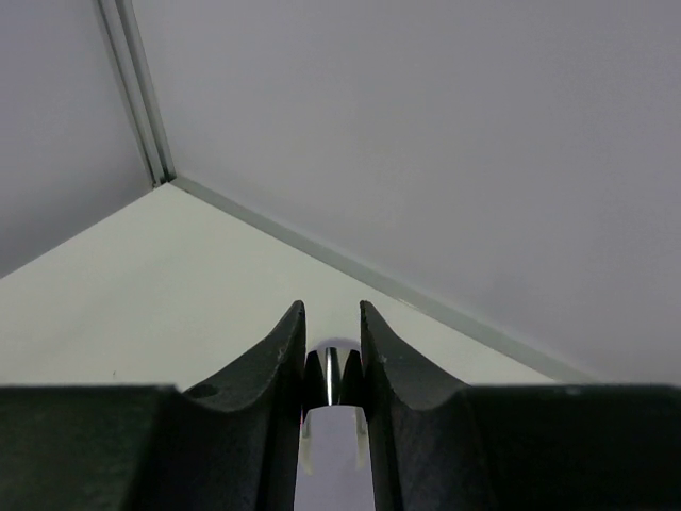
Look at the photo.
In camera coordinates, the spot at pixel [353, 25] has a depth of 33.7 cm.
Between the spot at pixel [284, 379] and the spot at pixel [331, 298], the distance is 35.9 cm.
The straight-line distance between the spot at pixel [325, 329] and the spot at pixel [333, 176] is 16.4 cm.
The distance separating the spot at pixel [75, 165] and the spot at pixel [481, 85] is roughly 48.6 cm.
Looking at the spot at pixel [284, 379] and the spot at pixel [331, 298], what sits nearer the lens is the spot at pixel [284, 379].
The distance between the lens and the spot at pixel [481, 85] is 31.0 cm.
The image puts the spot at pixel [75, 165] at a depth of 51.8 cm.
